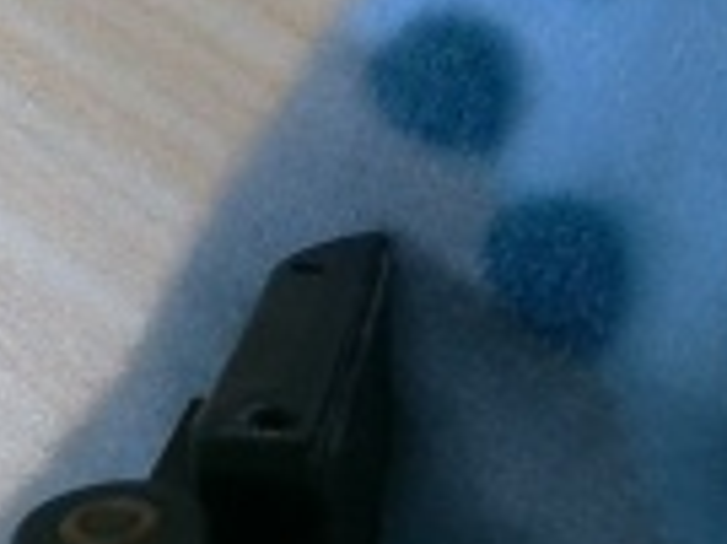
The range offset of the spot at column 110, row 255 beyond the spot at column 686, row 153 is 3.1 centimeters.
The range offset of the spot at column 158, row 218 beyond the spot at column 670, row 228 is 2.9 centimeters.
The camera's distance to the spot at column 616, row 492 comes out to 9.1 centimeters.
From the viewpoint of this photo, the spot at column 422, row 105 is 9.3 centimeters away.
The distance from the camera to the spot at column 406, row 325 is 9.4 centimeters.
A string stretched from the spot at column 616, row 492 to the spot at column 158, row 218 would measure 5.3 centimeters.
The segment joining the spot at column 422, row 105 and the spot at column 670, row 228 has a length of 2.2 centimeters.
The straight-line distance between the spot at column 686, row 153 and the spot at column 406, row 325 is 2.6 centimeters.
